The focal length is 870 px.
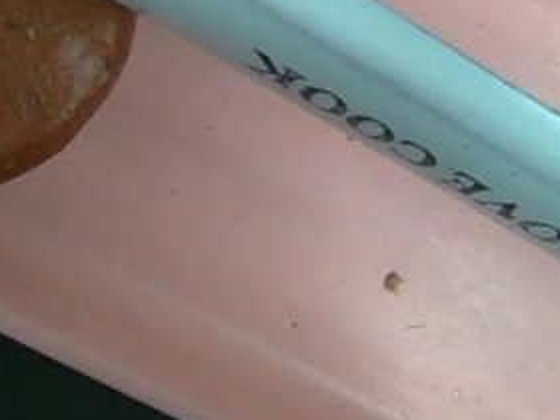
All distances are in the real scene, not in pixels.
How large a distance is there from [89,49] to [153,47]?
17 millimetres

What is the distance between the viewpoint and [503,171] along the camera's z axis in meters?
0.075

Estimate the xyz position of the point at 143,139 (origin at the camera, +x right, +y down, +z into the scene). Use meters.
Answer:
(-0.016, -0.009, 0.103)

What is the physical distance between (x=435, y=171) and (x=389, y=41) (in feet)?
0.050

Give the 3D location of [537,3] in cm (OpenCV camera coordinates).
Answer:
(3.3, -2.7, 11.0)

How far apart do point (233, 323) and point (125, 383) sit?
15 millimetres

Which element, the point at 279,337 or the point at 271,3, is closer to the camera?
the point at 271,3

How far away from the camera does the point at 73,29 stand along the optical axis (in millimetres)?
83

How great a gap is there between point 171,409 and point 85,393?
0.012 metres

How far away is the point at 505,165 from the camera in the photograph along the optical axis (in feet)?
0.243

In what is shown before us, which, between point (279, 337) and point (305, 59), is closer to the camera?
point (305, 59)

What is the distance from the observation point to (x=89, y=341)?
0.103 m

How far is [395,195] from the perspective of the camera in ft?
0.364

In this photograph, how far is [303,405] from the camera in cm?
11.4

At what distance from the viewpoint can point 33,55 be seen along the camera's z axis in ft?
0.272

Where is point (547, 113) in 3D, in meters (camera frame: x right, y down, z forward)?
(0.022, -0.008, 0.072)

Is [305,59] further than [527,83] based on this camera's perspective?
No

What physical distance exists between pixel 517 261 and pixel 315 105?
5.1 centimetres

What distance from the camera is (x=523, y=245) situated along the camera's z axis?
0.116m

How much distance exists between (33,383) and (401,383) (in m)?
0.047

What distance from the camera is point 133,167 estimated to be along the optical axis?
0.103 m
